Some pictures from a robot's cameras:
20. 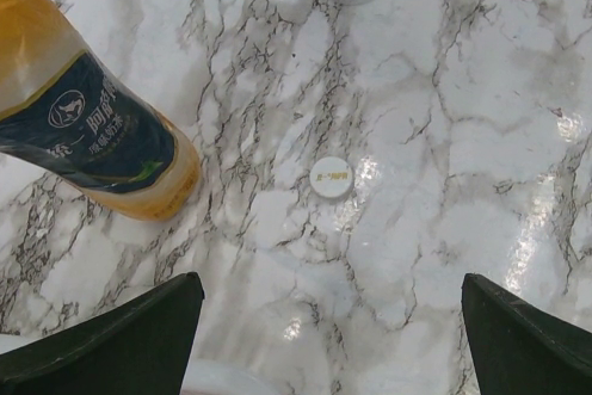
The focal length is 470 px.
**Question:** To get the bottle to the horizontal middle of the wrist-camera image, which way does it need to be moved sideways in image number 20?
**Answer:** right

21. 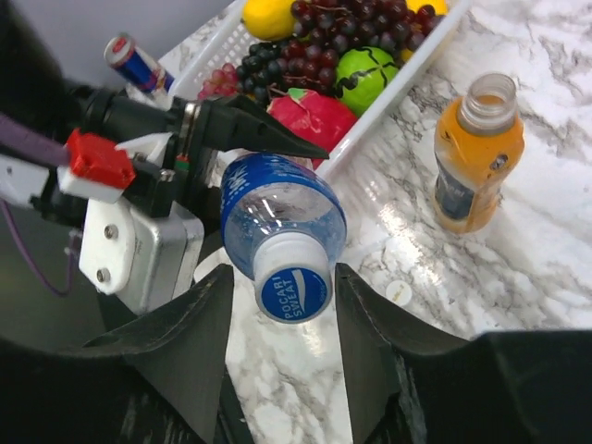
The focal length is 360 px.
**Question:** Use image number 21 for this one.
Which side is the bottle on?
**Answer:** right

